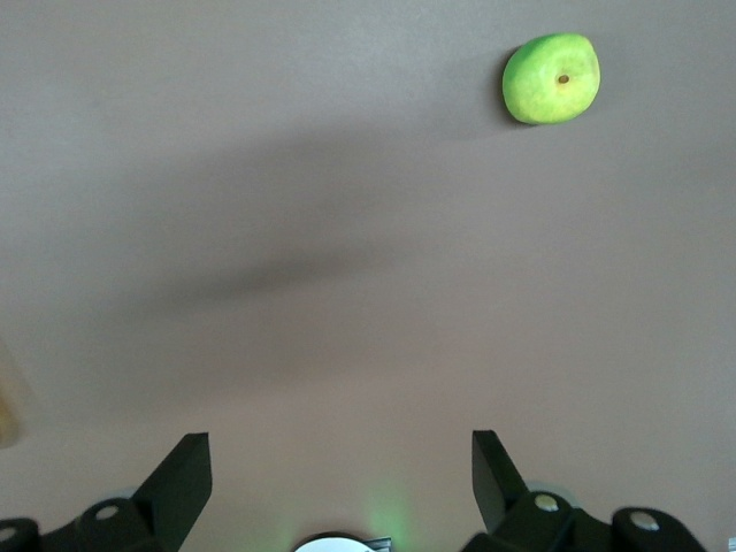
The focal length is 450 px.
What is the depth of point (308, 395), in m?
0.576
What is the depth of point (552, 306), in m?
0.545
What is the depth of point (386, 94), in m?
0.444
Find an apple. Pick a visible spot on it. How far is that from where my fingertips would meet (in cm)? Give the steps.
Where the fingertips would meet: at (341, 439), depth ≈ 16.4 cm
Apple: at (552, 78), depth ≈ 39.0 cm
Ahead = object depth - fingertip depth = 39.0 - 16.4 = 22.6 cm
Right of the fingertips ≈ 17.1 cm
Down from the fingertips ≈ -23.5 cm
Distance = sqrt(ahead^2 + right^2 + down^2) = sqrt(22.6^2 + 17.1^2 + (-23.5)^2) = 36.8 cm
